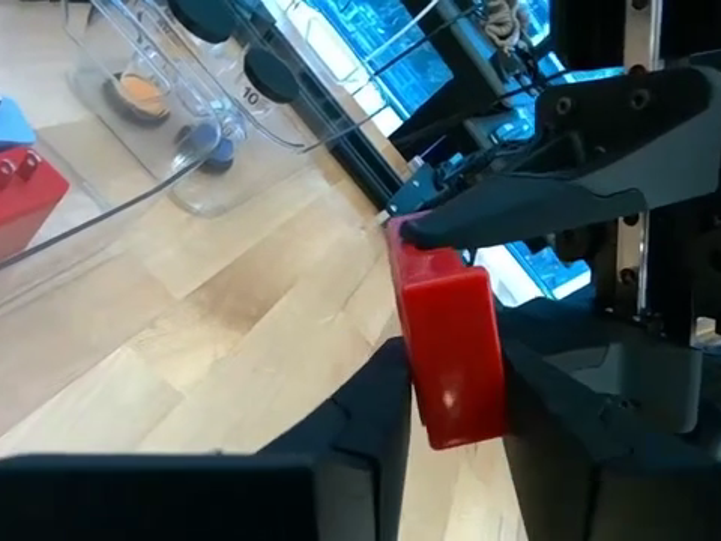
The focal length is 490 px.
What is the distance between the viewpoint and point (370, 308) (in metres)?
0.49

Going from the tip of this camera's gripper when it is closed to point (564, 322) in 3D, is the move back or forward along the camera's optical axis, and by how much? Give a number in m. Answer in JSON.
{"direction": "forward", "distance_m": 0.036}

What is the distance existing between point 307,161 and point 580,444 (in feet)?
1.71

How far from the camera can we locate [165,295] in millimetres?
337

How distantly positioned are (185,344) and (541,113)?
0.26m

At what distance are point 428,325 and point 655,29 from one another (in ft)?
0.37

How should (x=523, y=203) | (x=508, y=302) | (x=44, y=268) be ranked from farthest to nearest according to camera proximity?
(x=508, y=302)
(x=44, y=268)
(x=523, y=203)

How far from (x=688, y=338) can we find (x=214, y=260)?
32.3 cm

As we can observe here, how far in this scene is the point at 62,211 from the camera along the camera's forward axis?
31.7 cm

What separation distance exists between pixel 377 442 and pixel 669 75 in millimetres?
116

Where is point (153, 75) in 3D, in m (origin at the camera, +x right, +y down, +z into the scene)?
(-0.153, -0.145, 0.379)

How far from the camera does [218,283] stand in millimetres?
373

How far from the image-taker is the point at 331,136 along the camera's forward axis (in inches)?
23.65

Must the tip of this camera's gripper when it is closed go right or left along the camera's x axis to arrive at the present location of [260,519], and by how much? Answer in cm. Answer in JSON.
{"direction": "left", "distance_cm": 2.8}

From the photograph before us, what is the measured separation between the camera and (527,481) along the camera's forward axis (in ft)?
0.26

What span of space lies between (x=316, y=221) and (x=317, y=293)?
9.1cm

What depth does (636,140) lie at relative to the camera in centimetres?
11.1

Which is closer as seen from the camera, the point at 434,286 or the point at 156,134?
the point at 434,286

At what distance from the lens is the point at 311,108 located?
0.60m

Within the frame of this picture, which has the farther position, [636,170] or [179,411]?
[179,411]

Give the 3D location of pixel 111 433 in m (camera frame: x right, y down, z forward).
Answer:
(-0.131, 0.086, 0.268)

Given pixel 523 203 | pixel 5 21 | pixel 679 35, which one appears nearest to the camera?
pixel 523 203

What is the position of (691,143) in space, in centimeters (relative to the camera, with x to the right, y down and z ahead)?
(8.0, -3.1, 11.0)

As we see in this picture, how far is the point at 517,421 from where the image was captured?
85mm

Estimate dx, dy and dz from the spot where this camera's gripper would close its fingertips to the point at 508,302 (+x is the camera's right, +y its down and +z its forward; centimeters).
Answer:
(19.8, 2.7, 59.0)

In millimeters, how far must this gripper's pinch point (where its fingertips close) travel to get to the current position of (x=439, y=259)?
25

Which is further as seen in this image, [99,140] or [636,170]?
[99,140]
